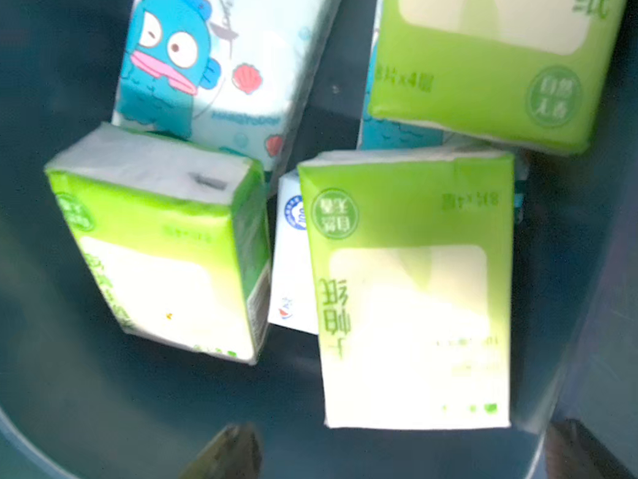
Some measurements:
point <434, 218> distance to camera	0.097m
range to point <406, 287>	0.104m
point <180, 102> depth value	0.133m
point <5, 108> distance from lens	0.127m
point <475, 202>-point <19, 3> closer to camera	point <475, 202>
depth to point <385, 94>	0.089m
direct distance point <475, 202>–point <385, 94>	0.031m
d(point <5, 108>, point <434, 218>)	0.119m
